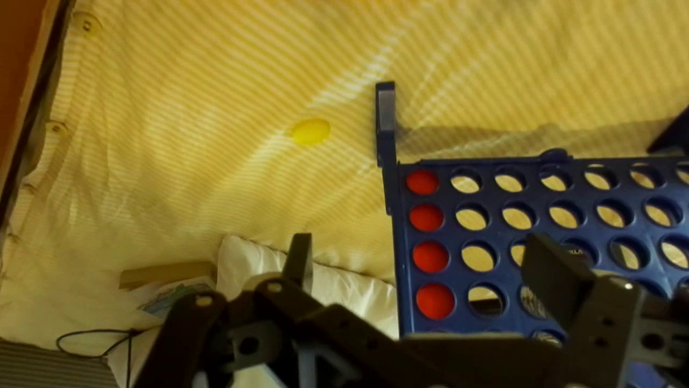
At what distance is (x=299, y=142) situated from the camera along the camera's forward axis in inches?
13.88

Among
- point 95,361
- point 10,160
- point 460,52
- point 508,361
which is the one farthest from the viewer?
point 95,361

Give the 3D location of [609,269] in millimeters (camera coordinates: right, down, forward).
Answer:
(192, 53, 290)

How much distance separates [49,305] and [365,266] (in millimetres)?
557

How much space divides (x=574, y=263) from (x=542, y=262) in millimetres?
17

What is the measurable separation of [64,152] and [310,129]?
0.235 m

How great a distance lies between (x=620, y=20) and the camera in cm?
25.6

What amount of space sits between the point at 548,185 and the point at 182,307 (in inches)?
12.40

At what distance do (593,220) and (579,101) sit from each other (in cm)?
9.4

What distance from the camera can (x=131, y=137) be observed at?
0.339 m

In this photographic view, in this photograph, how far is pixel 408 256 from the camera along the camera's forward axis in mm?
294

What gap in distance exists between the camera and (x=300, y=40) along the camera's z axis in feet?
0.857

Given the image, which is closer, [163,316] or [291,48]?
[291,48]

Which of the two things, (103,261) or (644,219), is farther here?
(103,261)

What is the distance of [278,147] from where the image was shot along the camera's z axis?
14.00 inches

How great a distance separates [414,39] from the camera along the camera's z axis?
0.269m

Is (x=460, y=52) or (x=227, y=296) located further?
(x=227, y=296)

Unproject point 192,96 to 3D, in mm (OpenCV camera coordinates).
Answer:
(-116, -75, 296)

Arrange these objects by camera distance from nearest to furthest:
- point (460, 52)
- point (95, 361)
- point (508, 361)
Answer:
point (508, 361), point (460, 52), point (95, 361)

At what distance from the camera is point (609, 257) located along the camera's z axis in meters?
0.293

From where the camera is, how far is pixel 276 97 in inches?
11.80

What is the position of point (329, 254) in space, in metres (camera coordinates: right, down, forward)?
(-0.027, 0.083, 0.566)

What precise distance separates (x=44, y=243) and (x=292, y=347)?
0.558 metres
